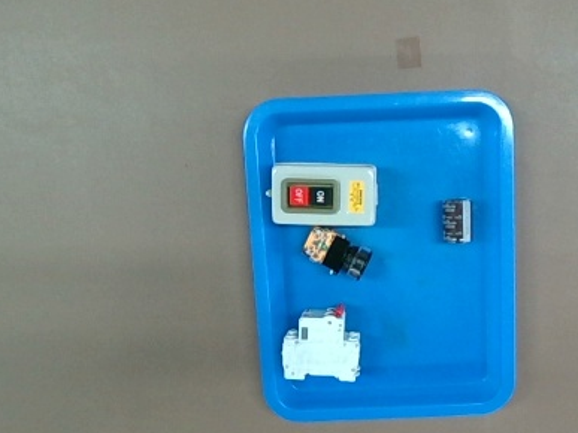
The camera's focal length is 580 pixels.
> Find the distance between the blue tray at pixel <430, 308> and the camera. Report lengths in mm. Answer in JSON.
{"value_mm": 624}
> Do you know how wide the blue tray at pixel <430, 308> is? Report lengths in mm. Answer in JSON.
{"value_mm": 264}
